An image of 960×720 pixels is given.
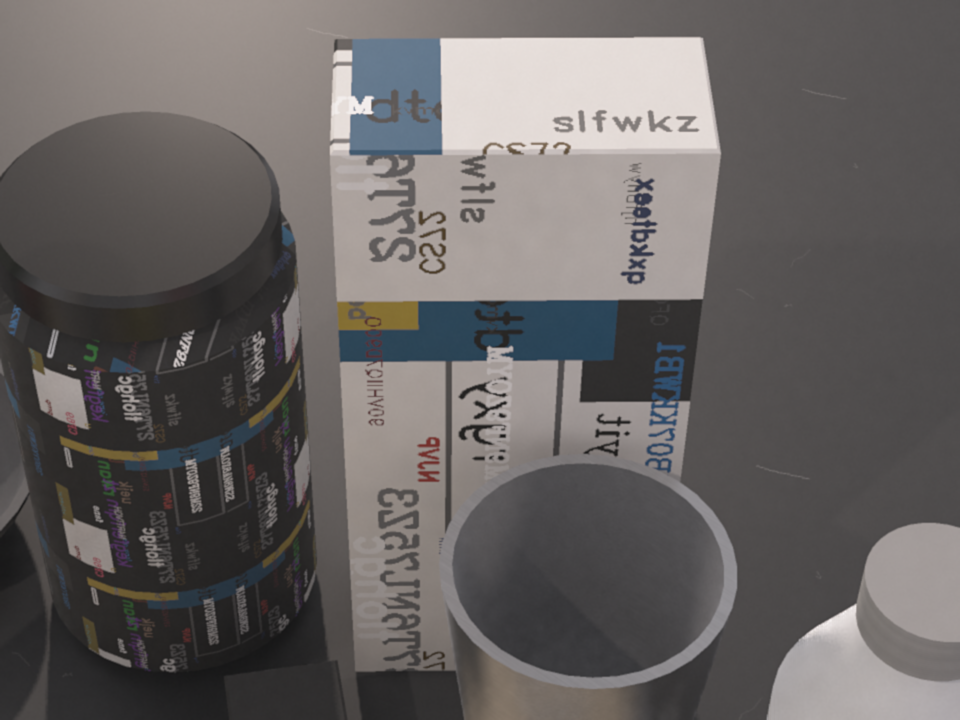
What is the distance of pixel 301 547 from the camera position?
0.581m

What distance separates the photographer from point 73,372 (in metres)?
0.498

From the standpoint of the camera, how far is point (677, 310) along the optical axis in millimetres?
490

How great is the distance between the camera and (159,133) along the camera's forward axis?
0.525 m

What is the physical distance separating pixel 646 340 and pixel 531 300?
0.030 meters

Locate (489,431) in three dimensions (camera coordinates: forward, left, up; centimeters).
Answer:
(51.8, -0.2, -1.7)

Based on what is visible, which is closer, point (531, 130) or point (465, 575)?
point (531, 130)

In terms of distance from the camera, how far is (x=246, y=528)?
0.550 meters

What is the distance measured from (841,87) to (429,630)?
0.299 meters

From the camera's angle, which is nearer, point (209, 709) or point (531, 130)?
point (531, 130)

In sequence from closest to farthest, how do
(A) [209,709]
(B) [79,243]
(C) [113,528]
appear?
(B) [79,243], (C) [113,528], (A) [209,709]

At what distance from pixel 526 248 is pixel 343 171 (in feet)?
0.152

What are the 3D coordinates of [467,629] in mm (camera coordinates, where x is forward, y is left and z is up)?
(478, 3, -61)

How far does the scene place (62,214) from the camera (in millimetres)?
504

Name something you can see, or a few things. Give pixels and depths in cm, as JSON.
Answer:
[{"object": "box", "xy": [506, 284], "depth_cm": 48.3}]

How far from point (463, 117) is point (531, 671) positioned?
123 millimetres

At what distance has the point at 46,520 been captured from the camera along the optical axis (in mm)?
556

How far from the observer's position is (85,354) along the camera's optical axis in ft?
1.628
